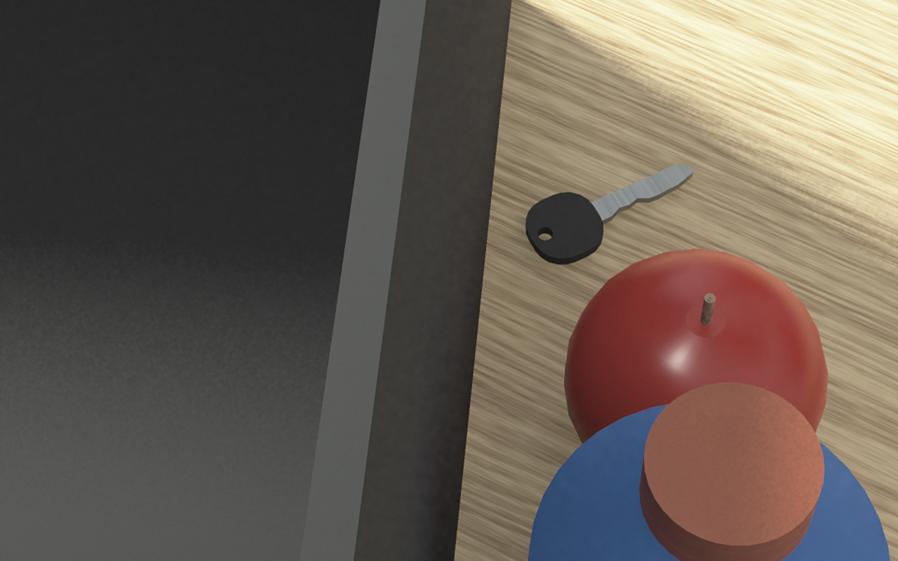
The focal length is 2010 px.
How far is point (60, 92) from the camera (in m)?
0.551
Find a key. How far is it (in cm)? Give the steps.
Location: (588, 218)
Edges: (530, 242), (693, 173)
Apparent span = sqrt((693 - 530)^2 + (242 - 173)^2) = 177 px
Physical span: about 4.8 cm
Distance = focal length * physical span / apparent span = 2010 * 4.8 / 177 = 54.5 cm
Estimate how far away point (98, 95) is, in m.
0.550
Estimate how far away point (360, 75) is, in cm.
55.2
